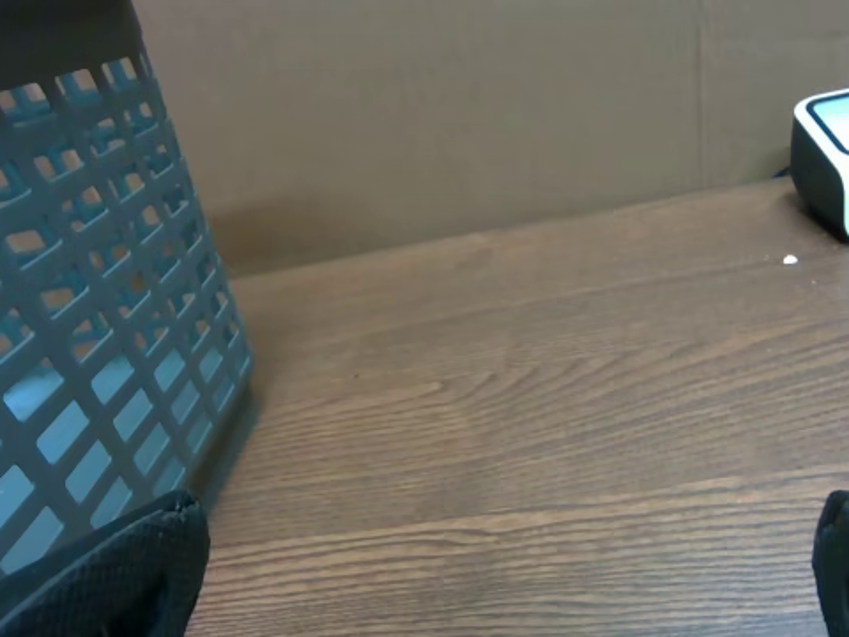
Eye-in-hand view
To be in line with the grey basket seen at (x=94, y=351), the fingertips should slide 178 mm left.
Ignoring sideways offset, the grey basket is ahead of the fingertips along the tool axis by 146 mm.
